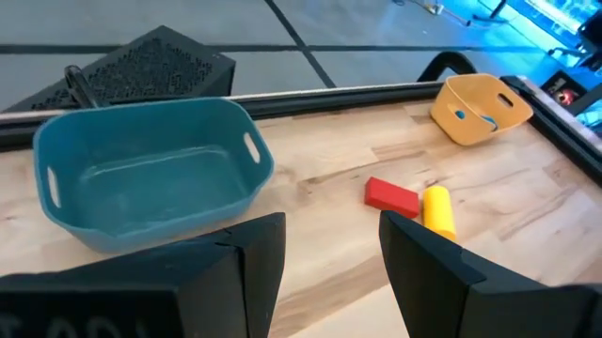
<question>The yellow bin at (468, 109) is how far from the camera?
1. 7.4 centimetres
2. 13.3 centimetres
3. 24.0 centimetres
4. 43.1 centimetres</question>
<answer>4.</answer>
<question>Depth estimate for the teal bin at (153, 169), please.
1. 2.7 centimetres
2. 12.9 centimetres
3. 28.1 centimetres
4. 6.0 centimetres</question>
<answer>3.</answer>
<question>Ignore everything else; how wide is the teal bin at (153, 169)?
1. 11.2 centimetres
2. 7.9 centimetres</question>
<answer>1.</answer>
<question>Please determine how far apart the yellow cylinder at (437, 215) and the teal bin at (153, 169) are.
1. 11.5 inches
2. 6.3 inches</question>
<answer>1.</answer>
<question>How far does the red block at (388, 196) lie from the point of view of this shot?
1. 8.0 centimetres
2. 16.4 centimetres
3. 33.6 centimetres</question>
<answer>3.</answer>
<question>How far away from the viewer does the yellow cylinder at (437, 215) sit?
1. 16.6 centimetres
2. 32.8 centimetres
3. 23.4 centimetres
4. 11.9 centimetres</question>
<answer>2.</answer>
